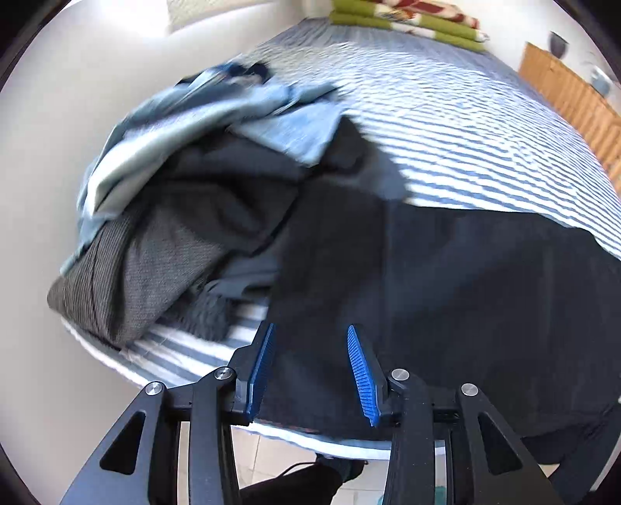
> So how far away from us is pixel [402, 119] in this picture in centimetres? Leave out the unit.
32.6
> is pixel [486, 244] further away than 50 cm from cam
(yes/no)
No
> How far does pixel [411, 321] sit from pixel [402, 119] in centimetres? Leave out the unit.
32.7
